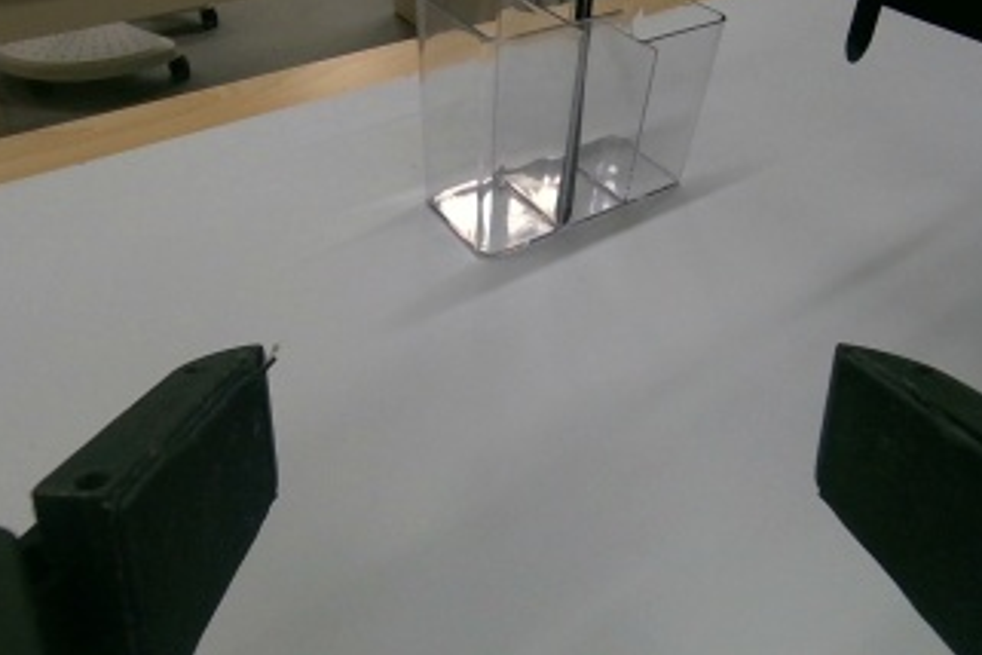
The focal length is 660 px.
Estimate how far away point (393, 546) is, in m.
0.21
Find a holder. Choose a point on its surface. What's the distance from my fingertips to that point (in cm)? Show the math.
Where the fingertips would meet: at (539, 376), depth: about 11.2 cm
Holder: at (561, 96), depth: about 26.2 cm
Forward = object depth - fingertip depth = 26.2 - 11.2 = 15.0 cm
Right of the fingertips: about 2.3 cm
Down from the fingertips: about -10.2 cm
Distance = sqrt(forward^2 + right^2 + down^2) = sqrt(15.0^2 + 2.3^2 + (-10.2)^2) = 18.3 cm
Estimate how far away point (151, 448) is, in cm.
6.8
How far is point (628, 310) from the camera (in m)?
0.28
